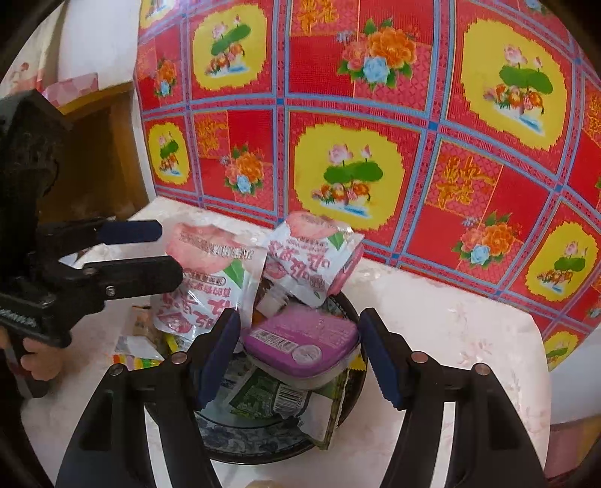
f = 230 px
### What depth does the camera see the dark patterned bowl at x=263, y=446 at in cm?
9.9

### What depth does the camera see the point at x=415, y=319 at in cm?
18.7

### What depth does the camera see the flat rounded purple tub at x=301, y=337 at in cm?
11.0

